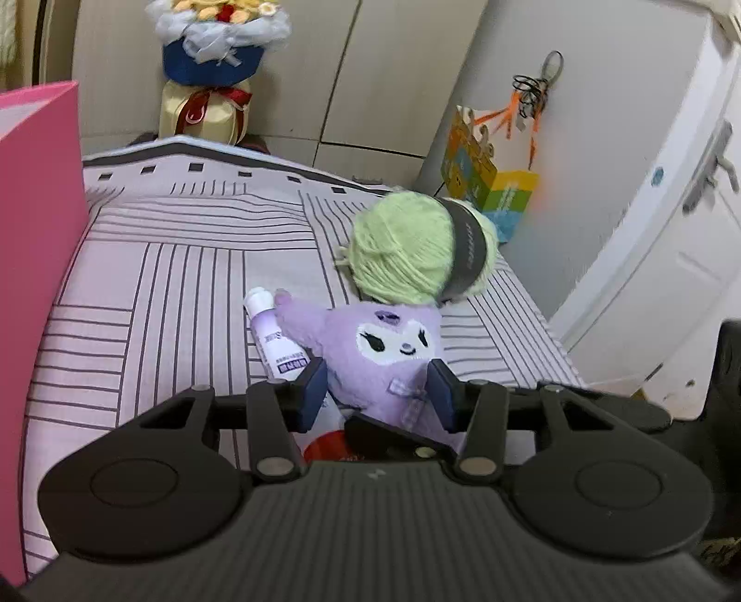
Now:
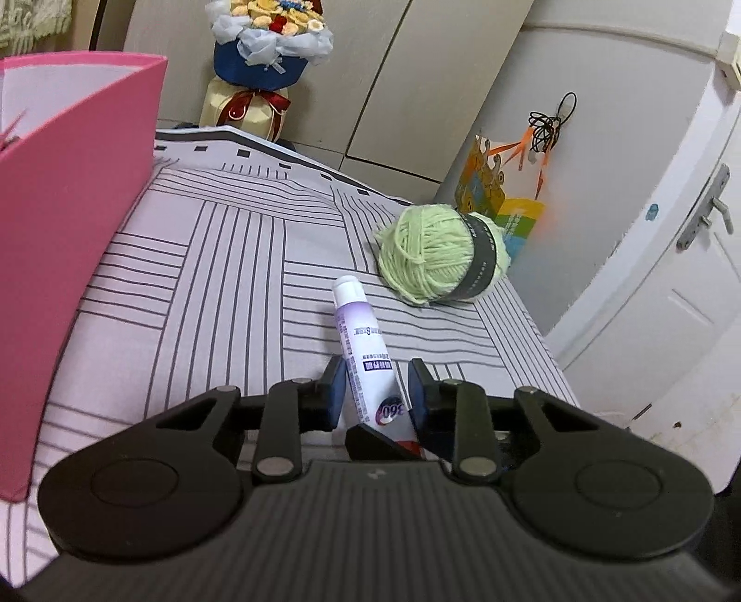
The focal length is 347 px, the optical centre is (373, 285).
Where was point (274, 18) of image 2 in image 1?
[221, 8]
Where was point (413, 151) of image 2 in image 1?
[391, 128]
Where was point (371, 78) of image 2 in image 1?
[337, 57]
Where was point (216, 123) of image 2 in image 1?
[174, 131]
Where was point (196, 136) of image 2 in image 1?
[143, 154]
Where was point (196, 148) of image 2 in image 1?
[143, 170]
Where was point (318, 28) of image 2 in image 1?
[271, 12]
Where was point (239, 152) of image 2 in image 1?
[191, 166]
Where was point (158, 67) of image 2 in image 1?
[68, 95]
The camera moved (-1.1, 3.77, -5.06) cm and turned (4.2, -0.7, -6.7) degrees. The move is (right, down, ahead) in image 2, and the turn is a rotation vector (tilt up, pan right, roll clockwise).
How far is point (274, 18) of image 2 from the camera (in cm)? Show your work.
In image 1: (221, 8)
Lens distortion: too large to triangulate
Depth by eye ≈ 47.6 cm
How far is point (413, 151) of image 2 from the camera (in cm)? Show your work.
In image 1: (391, 128)
Lens distortion: too large to triangulate
Depth by eye ≈ 100.8 cm
